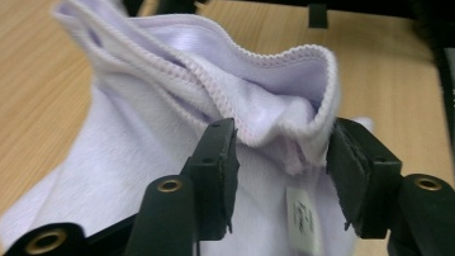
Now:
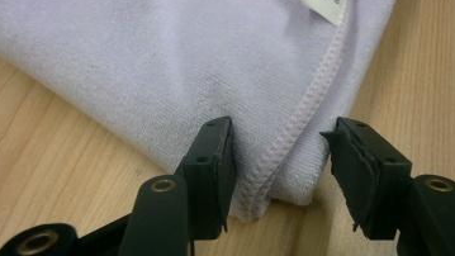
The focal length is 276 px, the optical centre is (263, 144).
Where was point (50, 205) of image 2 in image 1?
out of view
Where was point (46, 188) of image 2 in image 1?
out of view
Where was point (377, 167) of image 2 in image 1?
on the gripper
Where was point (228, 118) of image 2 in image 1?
moved
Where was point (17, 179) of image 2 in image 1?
out of view
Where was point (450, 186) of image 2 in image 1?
on the gripper
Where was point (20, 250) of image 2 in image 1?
on the gripper
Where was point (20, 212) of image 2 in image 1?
out of view
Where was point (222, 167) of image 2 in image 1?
on the gripper
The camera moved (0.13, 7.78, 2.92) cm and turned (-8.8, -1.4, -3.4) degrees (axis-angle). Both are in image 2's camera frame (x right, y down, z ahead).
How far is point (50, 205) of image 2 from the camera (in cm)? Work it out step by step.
Same point in image 1: out of view, so can't triangulate
Depth ≈ 12.1 cm
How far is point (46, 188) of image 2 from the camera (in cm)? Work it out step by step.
Same point in image 1: out of view, so can't triangulate
Depth ≈ 12.5 cm
